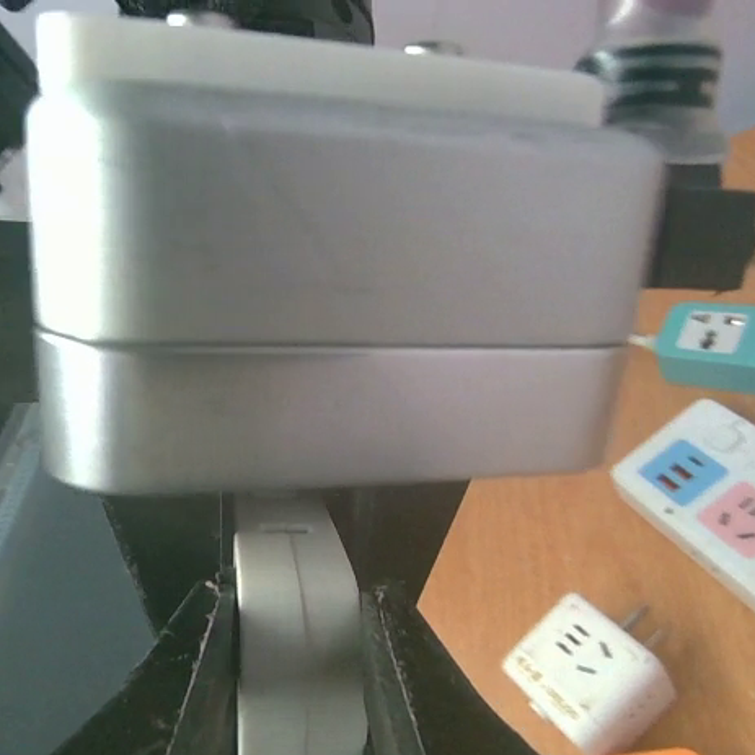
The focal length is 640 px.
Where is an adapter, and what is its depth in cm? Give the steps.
Position in the image: (747, 349)
Opposite edges: (726, 388), (732, 304)
Span in pixels = sqrt((732 - 726)^2 + (388 - 304)^2) = 84 px
Physical span: about 5.7 cm
Distance = focal length * physical span / span in pixels = 640 * 5.7 / 84 = 43.4 cm
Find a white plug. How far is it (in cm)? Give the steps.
Position in the image: (591, 680)
Opposite edges: (548, 720), (632, 637)
Span in pixels = sqrt((632 - 548)^2 + (720 - 637)^2) = 118 px
Physical span: about 5.7 cm
Distance = focal length * physical span / span in pixels = 640 * 5.7 / 118 = 30.9 cm
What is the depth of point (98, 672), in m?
0.57
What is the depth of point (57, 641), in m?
0.61
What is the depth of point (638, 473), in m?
0.39
